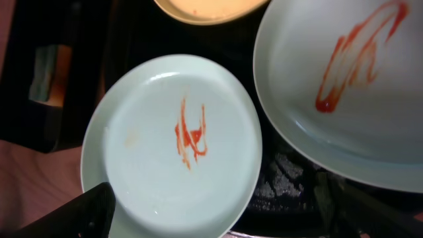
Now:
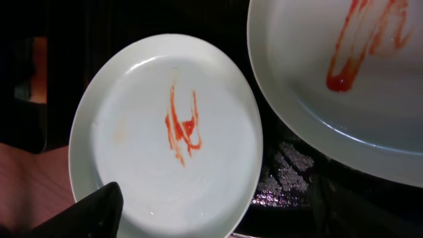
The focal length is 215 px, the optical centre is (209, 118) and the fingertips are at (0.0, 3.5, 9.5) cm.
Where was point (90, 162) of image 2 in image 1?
[100, 162]
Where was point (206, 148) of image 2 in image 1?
[211, 155]
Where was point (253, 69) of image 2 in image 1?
[257, 90]
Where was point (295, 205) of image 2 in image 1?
[286, 209]
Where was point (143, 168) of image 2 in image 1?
[151, 170]
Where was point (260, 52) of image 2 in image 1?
[263, 76]
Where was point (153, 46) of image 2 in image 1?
[168, 64]
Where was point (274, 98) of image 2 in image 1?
[273, 114]
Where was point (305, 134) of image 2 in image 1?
[298, 145]
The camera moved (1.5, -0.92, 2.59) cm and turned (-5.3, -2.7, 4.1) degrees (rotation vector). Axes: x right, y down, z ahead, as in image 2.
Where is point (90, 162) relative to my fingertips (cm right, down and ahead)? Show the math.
In image 1: (100, 162)
Lens distortion: small
Without the rotation = (100, 162) rotated by (5.3, 2.7, -4.1) degrees = (117, 148)
Shift in x = 117 − 90 = 27 px
Pixels from centre = 117 − 209 = -92 px
Depth = (focal length × move right − pixels from centre × move ahead) ÷ shift = (215 × 1.5 − (-92) × 2.59) ÷ 27 = (322.5 − (-238.28)) ÷ 27 = 560.78 ÷ 27 = 20.8 cm
Right of the camera = (x − centre x) × depth ÷ focal length = (90 − 209) × 20.8 ÷ 215 = -11.5 cm
Down from the camera = (y − centre y) × depth ÷ focal length = (162 − 118) × 20.8 ÷ 215 = 4.3 cm
From the fingertips = (right, down, depth) − fingertips = (-11.5, 4.3, 20.8) − (0.0, 3.5, 9.5) = (-11.5, 0.8, 11.3) cm
Is that point where the fingertips would close? no
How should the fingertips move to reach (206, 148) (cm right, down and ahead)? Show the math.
In image 1: (211, 155)
Lens distortion: small
Without the rotation = (211, 155) rotated by (5.3, 2.7, -4.1) degrees = (223, 134)
Shift in x = 223 − 206 = 17 px
Pixels from centre = 223 − 209 = 14 px
Depth = (focal length × move right − pixels from centre × move ahead) ÷ shift = (215 × 1.5 − 14 × 2.59) ÷ 17 = (322.5 − 36.26) ÷ 17 = 286.24 ÷ 17 = 16.8 cm
Right of the camera = (x − centre x) × depth ÷ focal length = (206 − 209) × 16.8 ÷ 215 = -0.2 cm
Down from the camera = (y − centre y) × depth ÷ focal length = (148 − 118) × 16.8 ÷ 215 = 2.3 cm
From the fingertips = (right, down, depth) − fingertips = (-0.2, 2.3, 16.8) − (0.0, 3.5, 9.5) = (-0.2, -1.2, 7.3) cm
Is that point where the fingertips would close? no
